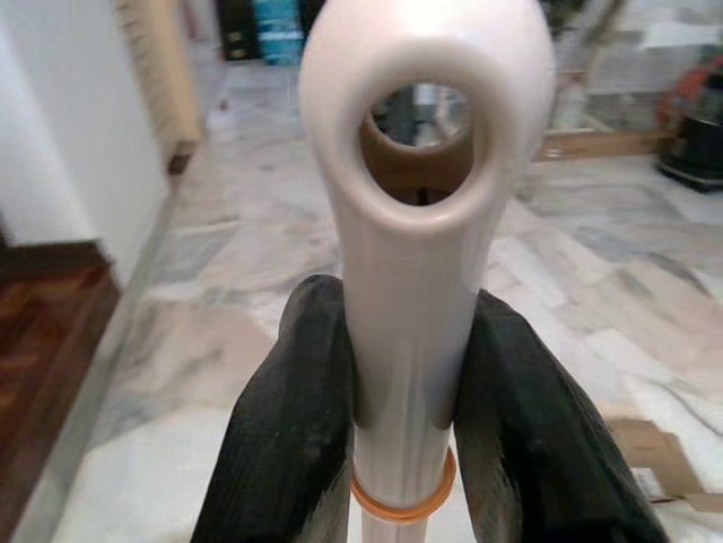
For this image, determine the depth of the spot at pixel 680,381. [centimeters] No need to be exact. 102 centimeters
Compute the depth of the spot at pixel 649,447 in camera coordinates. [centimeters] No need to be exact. 89 centimeters
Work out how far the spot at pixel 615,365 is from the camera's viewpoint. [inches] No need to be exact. 42 inches
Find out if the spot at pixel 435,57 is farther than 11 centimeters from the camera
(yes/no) no
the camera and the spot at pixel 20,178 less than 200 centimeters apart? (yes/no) yes
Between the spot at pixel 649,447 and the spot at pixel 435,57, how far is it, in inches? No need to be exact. 41 inches
